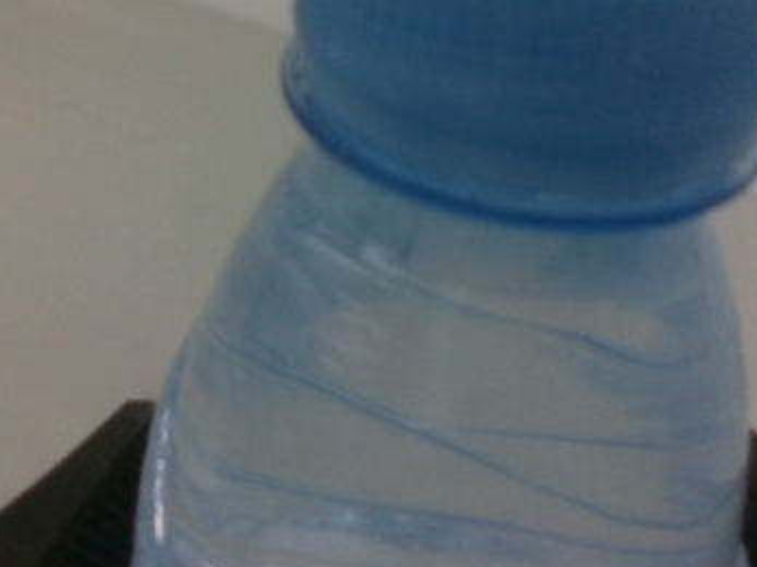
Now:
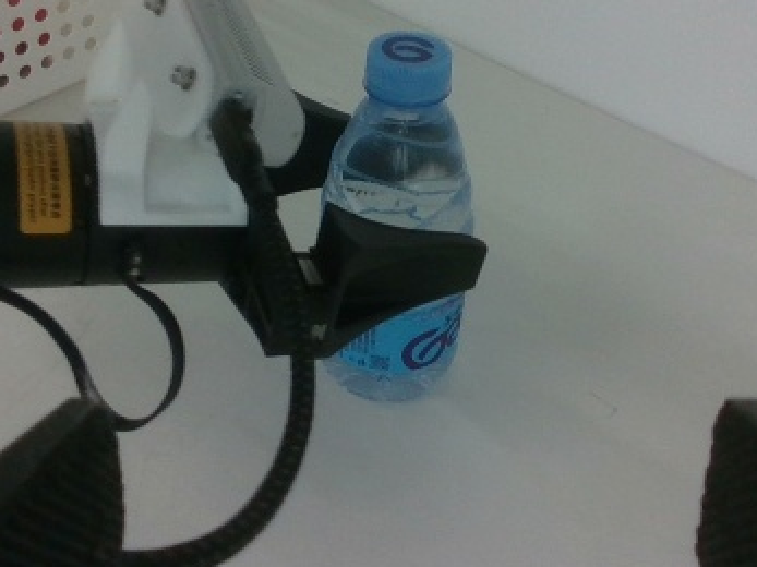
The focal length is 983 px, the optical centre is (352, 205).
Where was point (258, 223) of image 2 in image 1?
moved
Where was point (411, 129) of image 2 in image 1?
moved
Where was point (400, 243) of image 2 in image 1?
moved
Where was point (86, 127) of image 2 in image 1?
moved
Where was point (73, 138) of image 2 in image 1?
moved
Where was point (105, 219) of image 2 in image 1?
moved
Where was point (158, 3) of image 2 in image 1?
moved
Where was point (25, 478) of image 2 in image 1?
on the gripper
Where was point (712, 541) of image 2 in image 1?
on the gripper
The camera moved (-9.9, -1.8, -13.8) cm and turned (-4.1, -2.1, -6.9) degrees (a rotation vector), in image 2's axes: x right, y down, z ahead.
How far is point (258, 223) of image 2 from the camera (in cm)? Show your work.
Match in image 1: it moved, so can't triangulate
Estimated depth ~ 31.1 cm
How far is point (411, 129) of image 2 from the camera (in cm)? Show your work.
Match in image 1: it moved, so can't triangulate
Estimated depth ~ 35.2 cm
